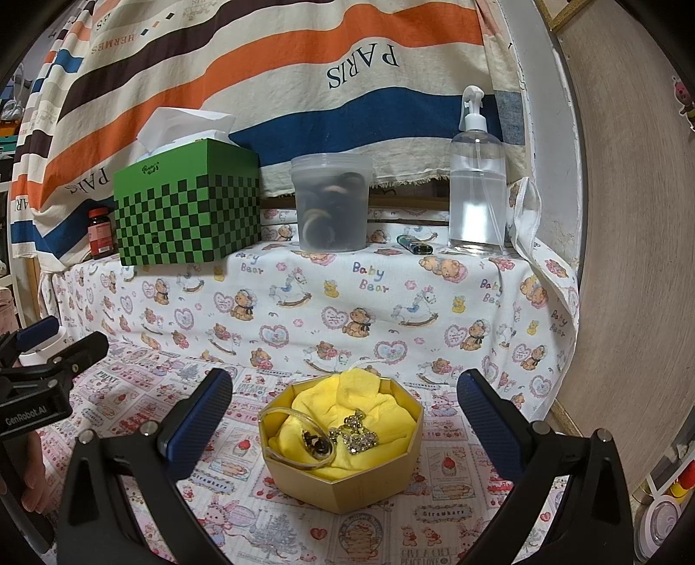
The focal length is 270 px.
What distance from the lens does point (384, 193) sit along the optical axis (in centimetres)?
42.6

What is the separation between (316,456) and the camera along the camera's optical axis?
16.2 centimetres

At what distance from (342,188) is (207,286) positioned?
0.191 m

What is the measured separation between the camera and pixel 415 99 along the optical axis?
24.1 centimetres

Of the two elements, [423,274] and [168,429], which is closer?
[168,429]

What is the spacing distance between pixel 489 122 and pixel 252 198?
12.63 inches

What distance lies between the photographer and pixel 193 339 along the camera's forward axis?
1.025 feet

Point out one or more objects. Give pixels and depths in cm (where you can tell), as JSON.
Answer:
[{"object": "wooden panel", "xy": [630, 260]}, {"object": "lidded plastic tub", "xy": [330, 202], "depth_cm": 26.2}, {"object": "tan octagonal box", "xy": [348, 482], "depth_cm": 12.4}, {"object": "lighter", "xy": [415, 246], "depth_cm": 26.6}, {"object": "clear bangle", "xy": [277, 451]}, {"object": "spray bottle", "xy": [476, 183], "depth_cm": 25.9}]

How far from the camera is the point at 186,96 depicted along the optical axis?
0.298 m

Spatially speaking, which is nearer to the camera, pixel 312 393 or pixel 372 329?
pixel 312 393

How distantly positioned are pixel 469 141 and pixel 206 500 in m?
0.421

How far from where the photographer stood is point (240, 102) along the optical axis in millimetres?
284

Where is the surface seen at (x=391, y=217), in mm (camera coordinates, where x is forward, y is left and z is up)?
(348, -62, 102)

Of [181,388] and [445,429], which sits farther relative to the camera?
[181,388]

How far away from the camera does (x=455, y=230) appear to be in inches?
11.42

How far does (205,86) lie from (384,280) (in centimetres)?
41.2

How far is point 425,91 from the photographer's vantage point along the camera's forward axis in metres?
0.246

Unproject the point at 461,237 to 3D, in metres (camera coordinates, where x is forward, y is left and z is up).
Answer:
(0.291, -0.138, 0.067)
